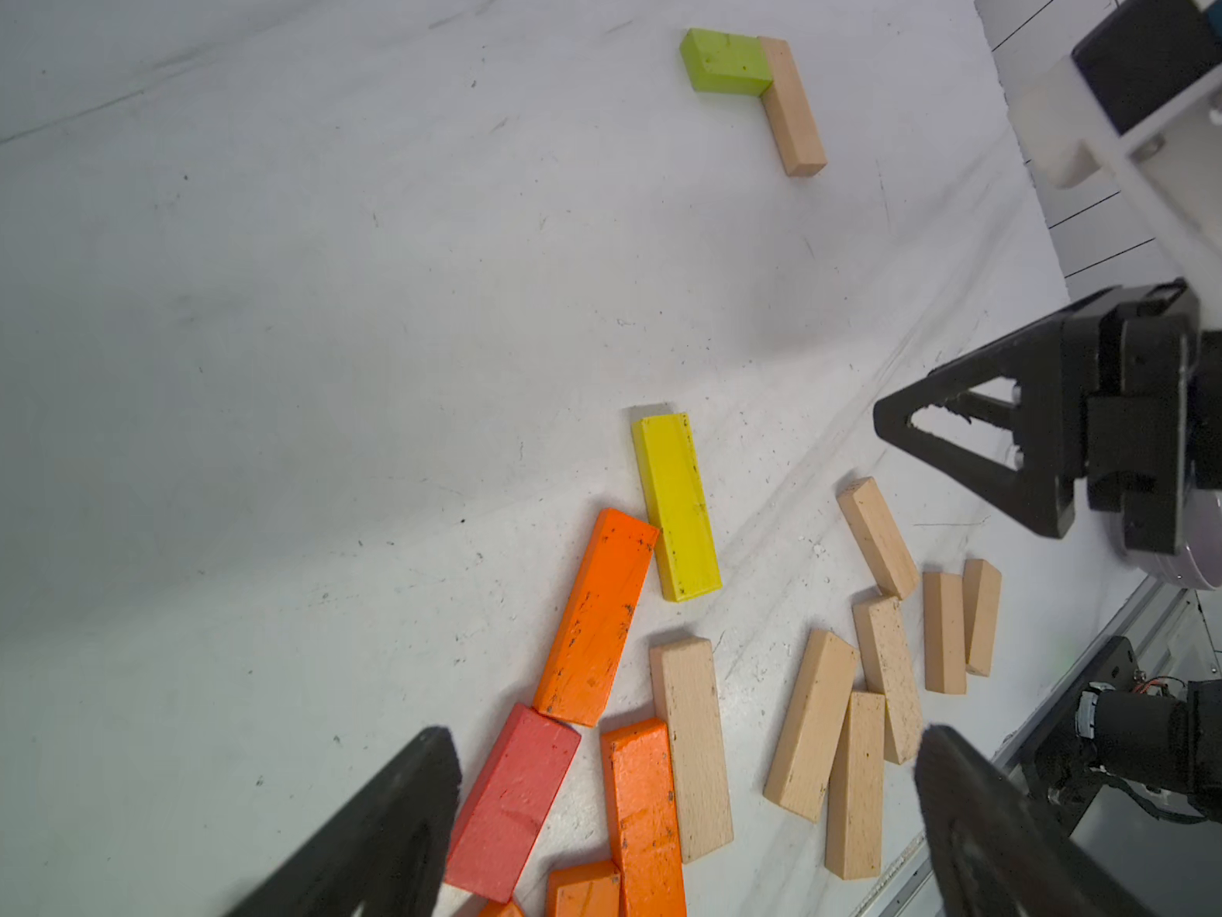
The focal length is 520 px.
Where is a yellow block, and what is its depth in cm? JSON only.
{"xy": [662, 434], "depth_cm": 27.1}
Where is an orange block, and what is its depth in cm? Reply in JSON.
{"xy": [585, 656], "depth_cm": 23.2}
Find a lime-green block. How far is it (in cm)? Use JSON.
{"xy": [724, 58], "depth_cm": 34.1}
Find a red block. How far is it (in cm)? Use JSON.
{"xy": [502, 814], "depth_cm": 20.6}
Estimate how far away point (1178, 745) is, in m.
0.378
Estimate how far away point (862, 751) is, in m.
0.302
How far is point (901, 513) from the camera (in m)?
0.376
